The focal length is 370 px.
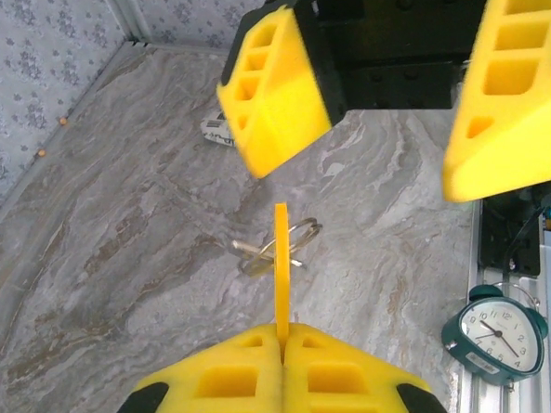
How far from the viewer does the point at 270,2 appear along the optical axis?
0.498 feet

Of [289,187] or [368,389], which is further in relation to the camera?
[289,187]

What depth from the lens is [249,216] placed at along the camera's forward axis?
0.540m

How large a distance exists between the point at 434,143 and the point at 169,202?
425 mm

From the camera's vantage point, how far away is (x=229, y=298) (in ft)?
1.578

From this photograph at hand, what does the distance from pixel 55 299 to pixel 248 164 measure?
0.503m

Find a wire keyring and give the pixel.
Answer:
(310, 231)

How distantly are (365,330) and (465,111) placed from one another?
39.7 centimetres

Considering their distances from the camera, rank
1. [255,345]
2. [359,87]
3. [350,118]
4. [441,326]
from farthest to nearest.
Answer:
1. [350,118]
2. [441,326]
3. [359,87]
4. [255,345]

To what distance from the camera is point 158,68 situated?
0.741 meters

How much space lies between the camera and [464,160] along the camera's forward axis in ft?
0.283

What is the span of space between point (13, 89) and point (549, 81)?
29.48 inches

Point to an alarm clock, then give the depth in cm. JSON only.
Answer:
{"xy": [497, 331], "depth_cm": 38.3}

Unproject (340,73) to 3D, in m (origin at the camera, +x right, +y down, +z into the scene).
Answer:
(0.031, -0.063, 0.174)

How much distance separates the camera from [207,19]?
77.1cm

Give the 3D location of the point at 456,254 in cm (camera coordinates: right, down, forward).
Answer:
(23.9, 6.4, 47.7)

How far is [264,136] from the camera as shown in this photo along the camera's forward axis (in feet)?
0.436

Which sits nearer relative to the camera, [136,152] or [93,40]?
[136,152]

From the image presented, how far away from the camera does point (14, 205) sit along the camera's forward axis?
602 mm
